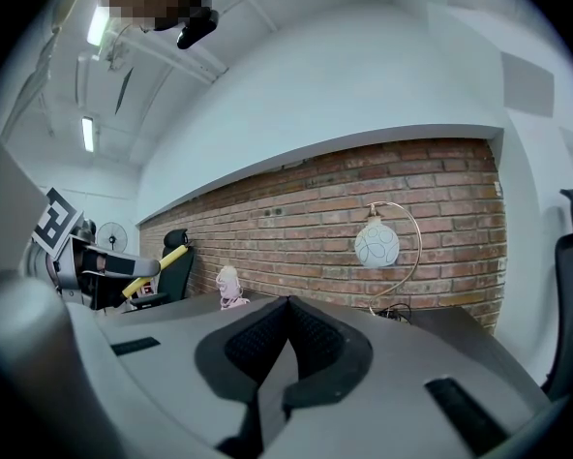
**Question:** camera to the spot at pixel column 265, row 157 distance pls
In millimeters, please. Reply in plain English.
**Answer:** The z-distance from the camera to the spot at pixel column 265, row 157 is 618 millimeters.

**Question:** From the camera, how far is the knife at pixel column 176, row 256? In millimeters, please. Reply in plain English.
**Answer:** From the viewpoint of this photo, the knife at pixel column 176, row 256 is 198 millimeters away.

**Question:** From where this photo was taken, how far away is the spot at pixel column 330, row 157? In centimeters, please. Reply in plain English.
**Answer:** The spot at pixel column 330, row 157 sits 61.2 centimeters from the camera.

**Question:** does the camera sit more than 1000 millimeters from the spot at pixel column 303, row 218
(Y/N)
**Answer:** N.

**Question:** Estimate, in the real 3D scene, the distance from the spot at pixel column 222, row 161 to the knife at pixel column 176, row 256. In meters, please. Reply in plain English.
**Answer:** A string stretched from the spot at pixel column 222, row 161 to the knife at pixel column 176, row 256 would measure 0.757 meters.

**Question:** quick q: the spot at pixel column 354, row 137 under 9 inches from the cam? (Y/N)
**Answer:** N.

